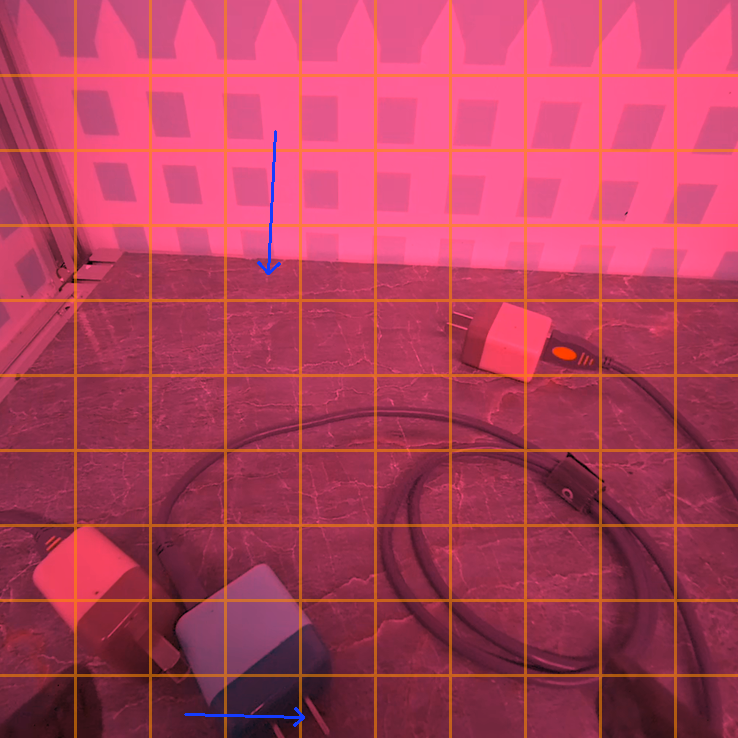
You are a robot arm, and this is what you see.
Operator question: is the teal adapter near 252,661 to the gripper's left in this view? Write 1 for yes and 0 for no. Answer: 1
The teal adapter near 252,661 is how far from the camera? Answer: 16.4 centimetres from the camera.
